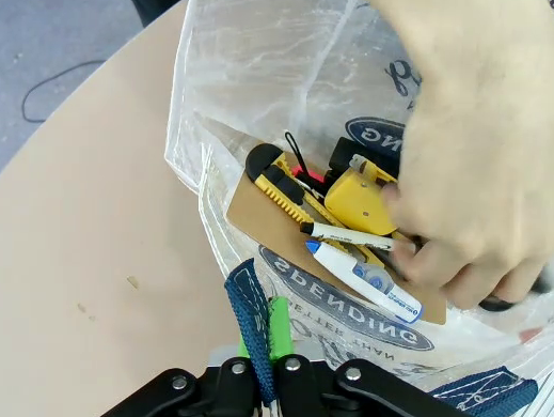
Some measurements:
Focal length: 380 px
[INFO] distance camera to the white pen located at [365, 273]: 0.212 meters
[INFO] range to the yellow case located at [360, 202]: 0.207 meters
[INFO] additional distance the yellow utility knife located at [280, 185] beyond the spot at [540, 238]: 0.073 meters
[INFO] farther from lens, the spot at [303, 295] or the spot at [426, 112]: The spot at [303, 295]
[INFO] the spot at [100, 348] distance to camera: 0.323 meters
[INFO] the spot at [56, 246] camera distance: 0.336 meters
